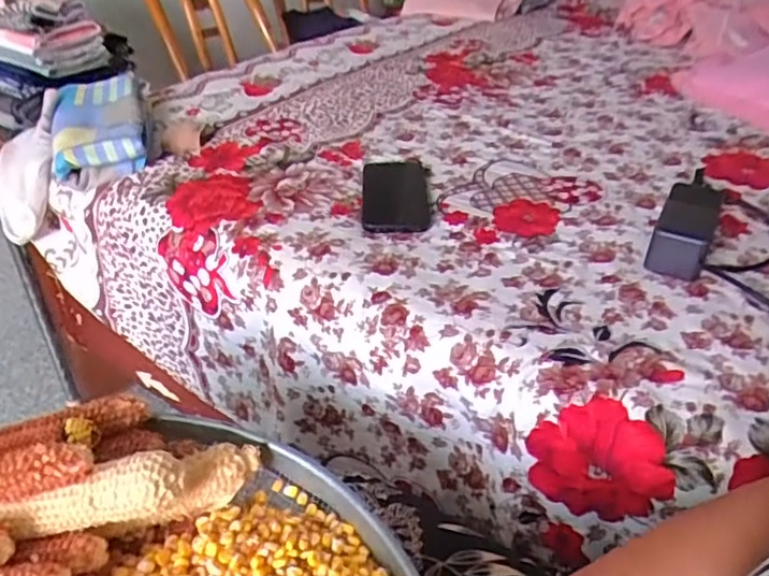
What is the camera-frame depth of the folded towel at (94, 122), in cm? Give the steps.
Edges: (80, 84), (80, 186)
Actual span parallel to the image plane: about 14.4 cm
Span in pixels = 186 - 84 = 102 px
Focal length: about 610 px
Distance = focal length * actual span / span in pixels = 610 * 14.4 / 102 = 86.1 cm
